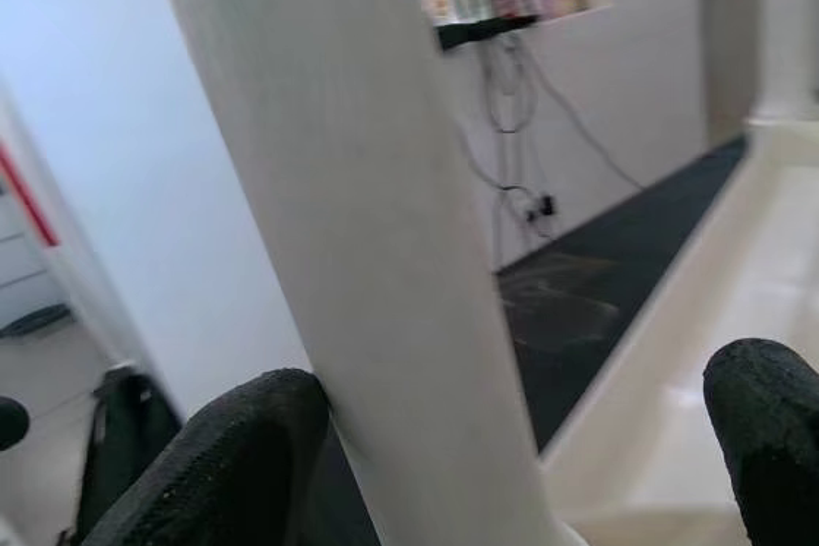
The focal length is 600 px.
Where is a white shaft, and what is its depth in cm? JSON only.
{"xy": [316, 65], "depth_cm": 7.4}
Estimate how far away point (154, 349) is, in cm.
90.8
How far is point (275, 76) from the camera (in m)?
0.075
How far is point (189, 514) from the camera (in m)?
0.063
